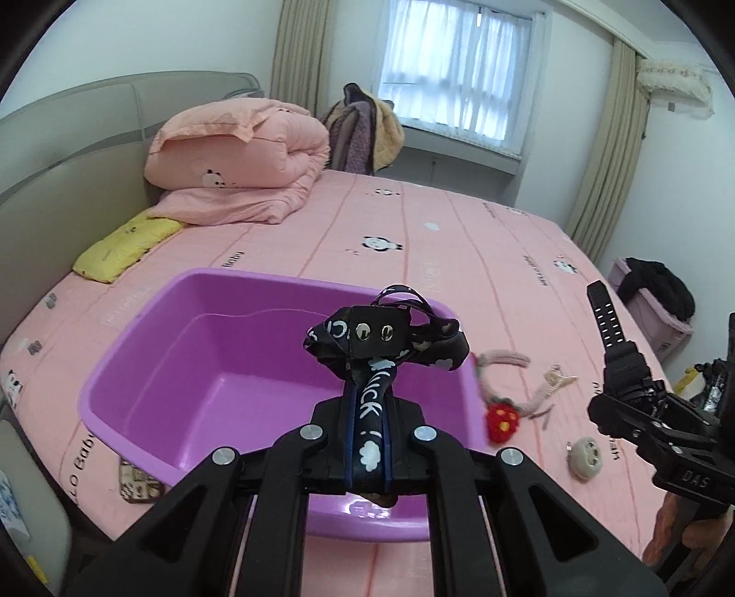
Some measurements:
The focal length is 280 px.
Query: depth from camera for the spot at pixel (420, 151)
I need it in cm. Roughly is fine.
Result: 250 cm.
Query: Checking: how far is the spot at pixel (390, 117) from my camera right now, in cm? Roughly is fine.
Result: The depth is 151 cm.
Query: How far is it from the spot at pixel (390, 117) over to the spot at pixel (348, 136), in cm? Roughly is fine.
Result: Roughly 36 cm.
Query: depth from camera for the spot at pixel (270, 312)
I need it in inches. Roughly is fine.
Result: Roughly 14 in.
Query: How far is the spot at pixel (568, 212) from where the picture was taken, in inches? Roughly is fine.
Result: That's 80 in.
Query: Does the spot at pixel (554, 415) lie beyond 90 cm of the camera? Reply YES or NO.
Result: NO.
